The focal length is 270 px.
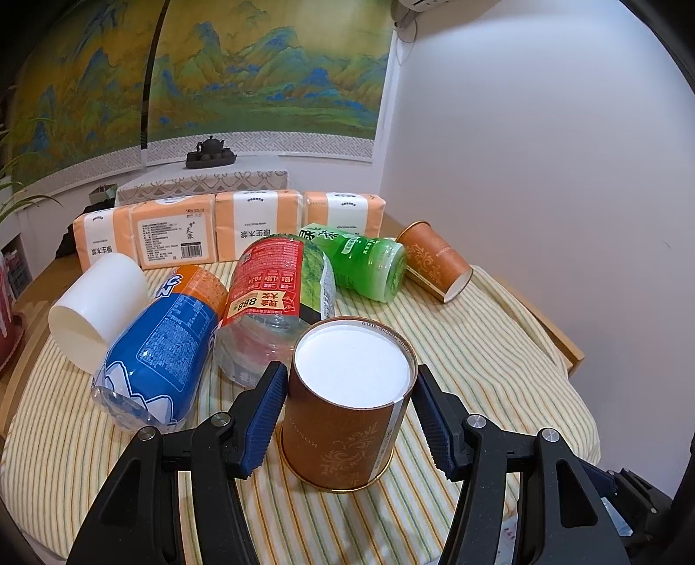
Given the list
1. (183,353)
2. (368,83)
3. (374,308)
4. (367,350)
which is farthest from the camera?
(368,83)

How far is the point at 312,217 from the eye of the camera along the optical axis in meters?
0.327

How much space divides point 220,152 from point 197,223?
99.8 cm

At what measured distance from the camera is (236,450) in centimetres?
6.4

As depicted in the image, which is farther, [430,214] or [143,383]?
[430,214]

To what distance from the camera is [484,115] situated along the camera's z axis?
818mm

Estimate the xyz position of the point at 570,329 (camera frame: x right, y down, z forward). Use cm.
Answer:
(70.2, 11.0, 62.5)

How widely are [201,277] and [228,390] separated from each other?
8.8 centimetres

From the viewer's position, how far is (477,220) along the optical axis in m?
0.993

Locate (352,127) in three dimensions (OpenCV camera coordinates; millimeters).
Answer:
(22, -1086, 1485)

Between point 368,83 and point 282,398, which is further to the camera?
point 368,83

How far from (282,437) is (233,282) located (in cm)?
10.6

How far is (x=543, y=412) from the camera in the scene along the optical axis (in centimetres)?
17.6

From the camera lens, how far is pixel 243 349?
145 millimetres

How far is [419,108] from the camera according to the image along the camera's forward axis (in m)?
1.210

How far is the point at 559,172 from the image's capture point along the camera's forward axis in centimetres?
58.0

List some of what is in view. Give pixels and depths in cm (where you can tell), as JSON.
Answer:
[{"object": "green bottle", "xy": [365, 266], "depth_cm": 26.0}, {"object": "blue-and-orange labelled bottle", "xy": [161, 344], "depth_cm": 12.3}, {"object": "red label", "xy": [274, 296], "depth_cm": 14.6}, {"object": "brown paper cup", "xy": [348, 405], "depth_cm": 9.1}, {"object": "striped cloth", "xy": [478, 348], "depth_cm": 24.6}, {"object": "white cup", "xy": [100, 309]}]

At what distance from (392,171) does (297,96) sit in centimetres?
78.5
